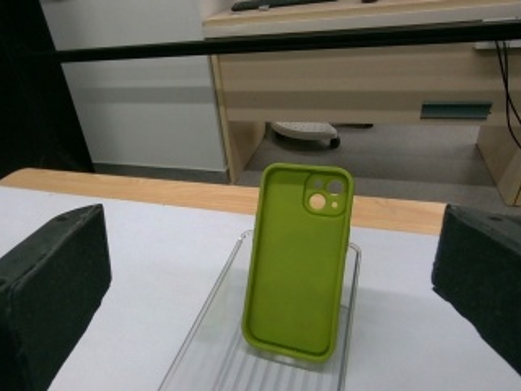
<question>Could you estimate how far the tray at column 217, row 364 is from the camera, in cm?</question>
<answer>28.5 centimetres.</answer>
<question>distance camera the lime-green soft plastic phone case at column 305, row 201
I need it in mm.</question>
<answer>294 millimetres.</answer>
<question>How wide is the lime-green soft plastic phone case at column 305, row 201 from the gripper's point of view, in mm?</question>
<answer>74 millimetres.</answer>
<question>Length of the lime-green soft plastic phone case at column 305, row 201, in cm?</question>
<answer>15.1 centimetres.</answer>
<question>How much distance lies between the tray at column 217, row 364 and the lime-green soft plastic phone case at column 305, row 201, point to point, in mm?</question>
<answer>150 millimetres.</answer>
